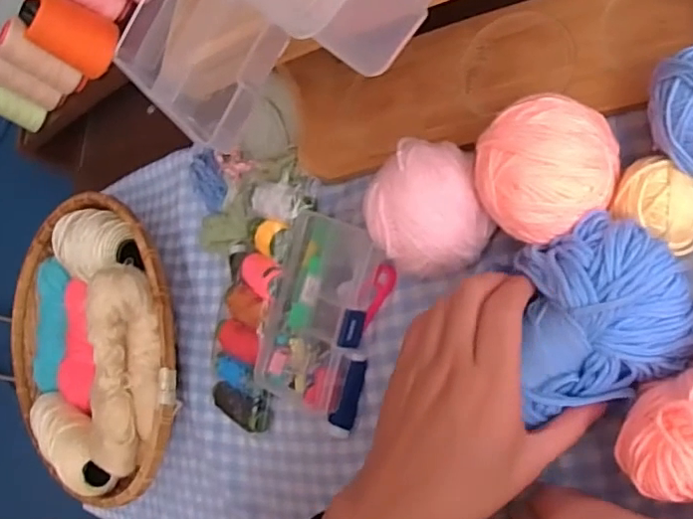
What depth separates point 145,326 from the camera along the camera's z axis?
0.479m

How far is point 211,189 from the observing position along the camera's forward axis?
48.8cm

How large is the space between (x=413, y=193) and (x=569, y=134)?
90 mm

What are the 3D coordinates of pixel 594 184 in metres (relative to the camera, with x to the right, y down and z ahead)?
(0.121, -0.036, 0.279)

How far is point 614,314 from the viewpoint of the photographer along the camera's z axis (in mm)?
265

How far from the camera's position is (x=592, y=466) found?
0.312 metres

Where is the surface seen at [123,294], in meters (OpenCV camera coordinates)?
(-0.177, 0.032, 0.455)

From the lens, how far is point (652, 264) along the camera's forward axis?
256 millimetres

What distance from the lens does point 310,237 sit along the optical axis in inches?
17.02

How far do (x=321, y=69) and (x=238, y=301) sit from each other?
18.1 centimetres

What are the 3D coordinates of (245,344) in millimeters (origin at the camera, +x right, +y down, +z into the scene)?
(-78, 62, 449)

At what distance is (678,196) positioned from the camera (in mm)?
263

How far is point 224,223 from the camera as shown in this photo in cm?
49.2

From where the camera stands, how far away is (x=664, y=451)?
0.763 ft

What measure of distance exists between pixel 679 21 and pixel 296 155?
0.897 feet

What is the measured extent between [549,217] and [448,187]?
0.060m
